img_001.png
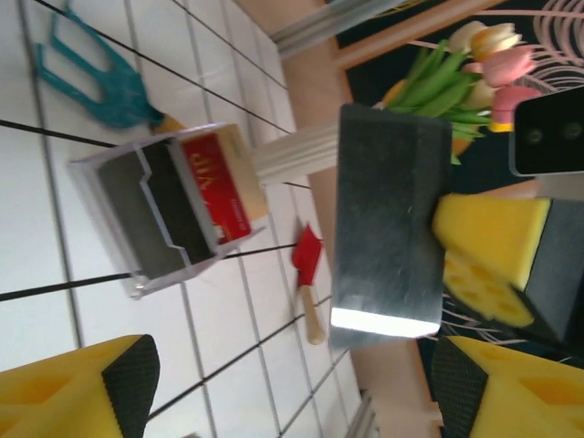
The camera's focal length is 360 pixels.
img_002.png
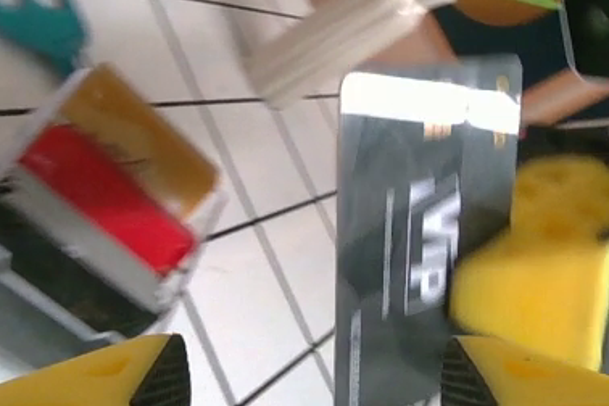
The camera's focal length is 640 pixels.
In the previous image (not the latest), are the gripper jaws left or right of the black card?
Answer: left
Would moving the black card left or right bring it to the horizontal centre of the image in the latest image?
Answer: left
